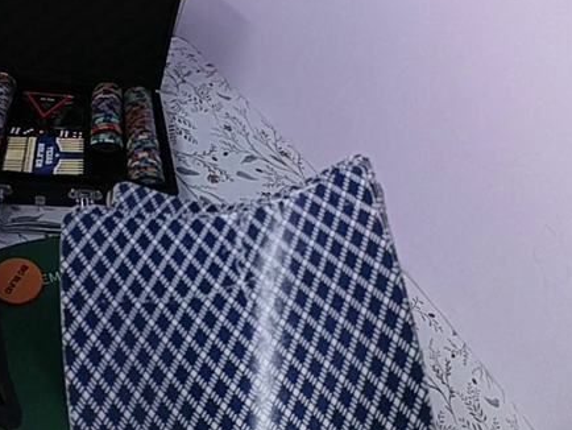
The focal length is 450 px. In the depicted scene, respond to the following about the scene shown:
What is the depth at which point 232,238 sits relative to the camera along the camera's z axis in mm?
79

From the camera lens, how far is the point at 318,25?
0.610 metres

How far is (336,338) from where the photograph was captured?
0.231 ft

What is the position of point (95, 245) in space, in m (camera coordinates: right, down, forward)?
(-0.033, 0.005, 0.072)

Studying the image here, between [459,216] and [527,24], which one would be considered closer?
[527,24]

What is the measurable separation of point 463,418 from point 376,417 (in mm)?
475

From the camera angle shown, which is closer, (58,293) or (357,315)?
(357,315)

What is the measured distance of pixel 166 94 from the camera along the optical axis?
2.166ft

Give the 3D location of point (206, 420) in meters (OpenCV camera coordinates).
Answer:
(-0.012, 0.031, 0.062)

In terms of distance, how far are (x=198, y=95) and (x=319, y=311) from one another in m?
0.670

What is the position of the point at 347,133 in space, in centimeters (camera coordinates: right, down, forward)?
(8.6, -11.3, 61.8)

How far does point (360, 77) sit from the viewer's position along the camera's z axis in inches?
22.87

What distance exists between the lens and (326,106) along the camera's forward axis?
632 mm

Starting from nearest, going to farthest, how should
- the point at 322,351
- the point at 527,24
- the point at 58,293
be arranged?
the point at 322,351 → the point at 58,293 → the point at 527,24

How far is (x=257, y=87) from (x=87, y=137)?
32.2 centimetres

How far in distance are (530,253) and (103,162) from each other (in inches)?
19.46

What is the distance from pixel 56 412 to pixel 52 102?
38.3cm

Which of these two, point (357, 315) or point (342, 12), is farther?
point (342, 12)

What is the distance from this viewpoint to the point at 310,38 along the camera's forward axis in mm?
626

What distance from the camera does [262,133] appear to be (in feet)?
2.257

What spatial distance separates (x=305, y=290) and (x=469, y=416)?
49.0 cm

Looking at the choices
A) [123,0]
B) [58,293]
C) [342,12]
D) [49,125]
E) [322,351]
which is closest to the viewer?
[322,351]

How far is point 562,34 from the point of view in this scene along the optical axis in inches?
15.27
